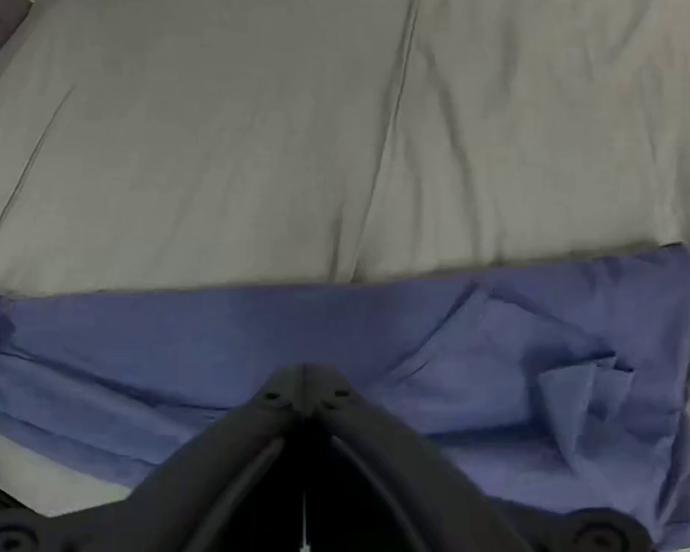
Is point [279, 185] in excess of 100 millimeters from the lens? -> Yes.
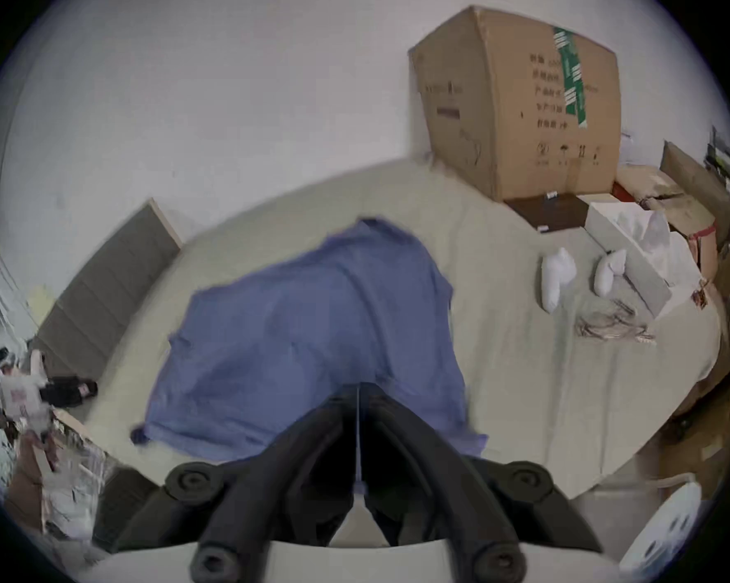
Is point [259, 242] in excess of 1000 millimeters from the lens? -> No.
